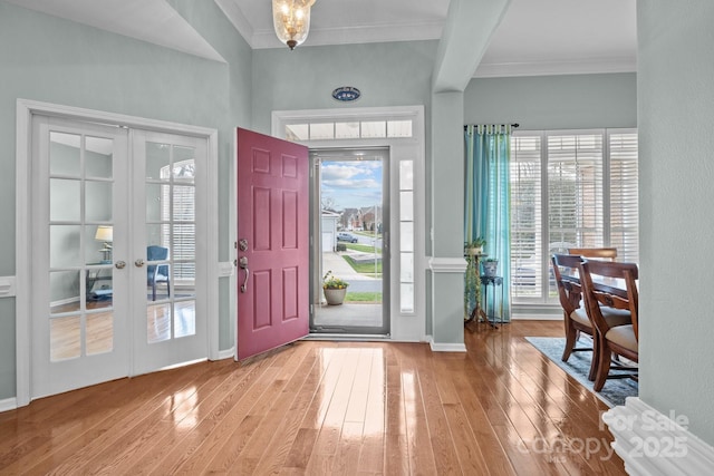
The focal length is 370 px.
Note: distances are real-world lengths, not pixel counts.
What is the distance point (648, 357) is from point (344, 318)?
3664mm

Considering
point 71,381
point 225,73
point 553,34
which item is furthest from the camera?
point 553,34

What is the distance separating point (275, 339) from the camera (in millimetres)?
3592

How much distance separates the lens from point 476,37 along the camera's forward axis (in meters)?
2.53

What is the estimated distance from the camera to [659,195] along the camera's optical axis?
793 millimetres

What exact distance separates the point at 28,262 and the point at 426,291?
330 cm

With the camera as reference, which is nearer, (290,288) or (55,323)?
(55,323)

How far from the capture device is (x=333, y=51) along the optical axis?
12.7ft

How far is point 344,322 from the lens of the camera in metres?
4.27

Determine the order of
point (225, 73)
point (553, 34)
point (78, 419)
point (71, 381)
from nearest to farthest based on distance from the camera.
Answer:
1. point (78, 419)
2. point (71, 381)
3. point (225, 73)
4. point (553, 34)

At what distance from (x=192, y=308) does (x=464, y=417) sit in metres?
2.44

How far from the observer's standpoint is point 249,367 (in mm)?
3211

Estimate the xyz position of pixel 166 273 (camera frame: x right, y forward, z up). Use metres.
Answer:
(-1.65, 3.19, -0.31)

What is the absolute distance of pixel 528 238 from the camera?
4801 mm

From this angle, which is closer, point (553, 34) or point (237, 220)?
point (237, 220)

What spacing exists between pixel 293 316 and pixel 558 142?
396 cm

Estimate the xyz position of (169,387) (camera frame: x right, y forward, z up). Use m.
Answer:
(-1.42, 2.79, -1.13)

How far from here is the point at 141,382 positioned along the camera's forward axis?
288cm

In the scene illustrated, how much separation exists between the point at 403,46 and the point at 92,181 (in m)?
3.11

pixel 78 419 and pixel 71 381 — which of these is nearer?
pixel 78 419

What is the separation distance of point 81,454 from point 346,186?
317cm

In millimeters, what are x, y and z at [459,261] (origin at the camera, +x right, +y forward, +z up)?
(999, 3602, -229)

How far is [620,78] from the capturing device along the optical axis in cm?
466
